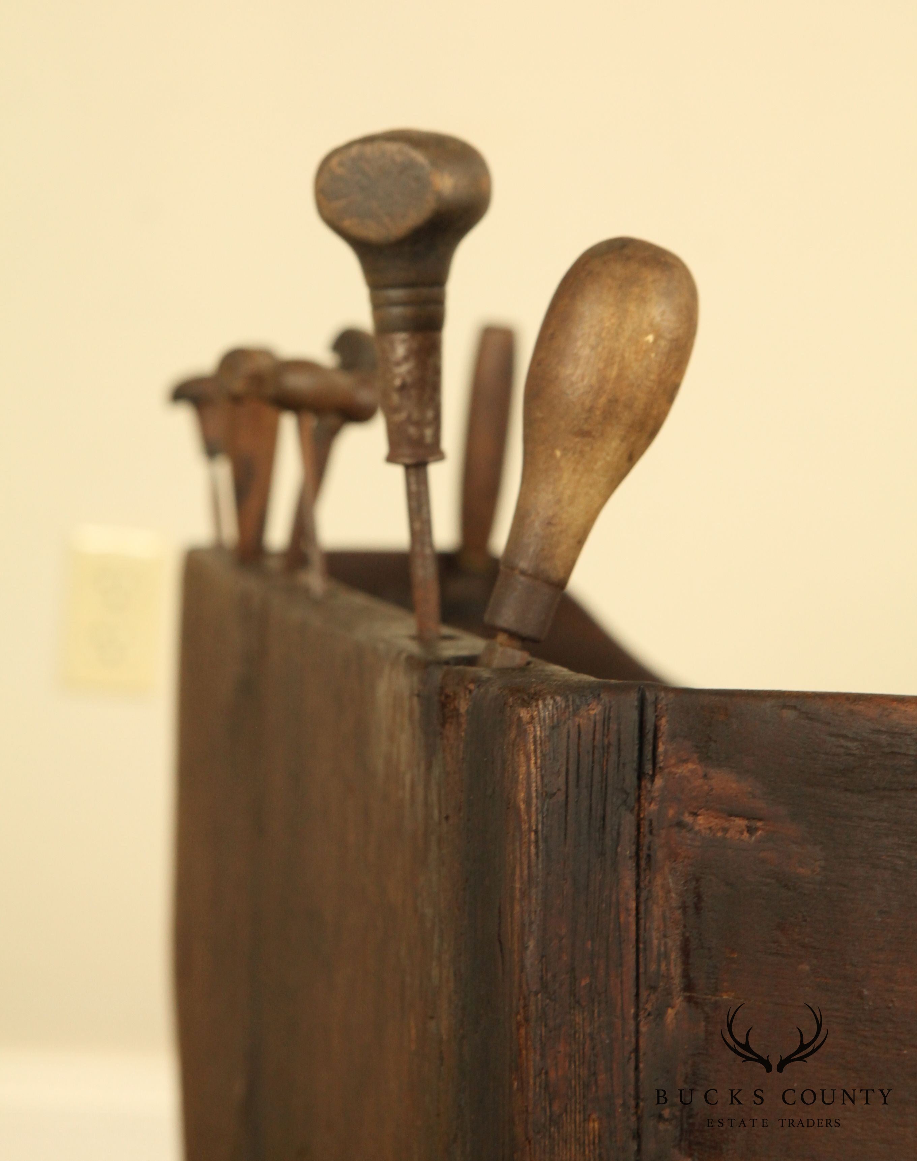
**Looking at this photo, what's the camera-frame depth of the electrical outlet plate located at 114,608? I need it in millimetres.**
1467 millimetres.

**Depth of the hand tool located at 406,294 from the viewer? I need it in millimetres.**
565 millimetres.

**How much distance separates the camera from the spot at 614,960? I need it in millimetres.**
490 millimetres.

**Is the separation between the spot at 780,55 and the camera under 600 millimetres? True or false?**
False.

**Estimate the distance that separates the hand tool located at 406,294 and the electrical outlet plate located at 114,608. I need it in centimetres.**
93.6 centimetres.

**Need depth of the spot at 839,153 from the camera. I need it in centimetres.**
138.1 centimetres.

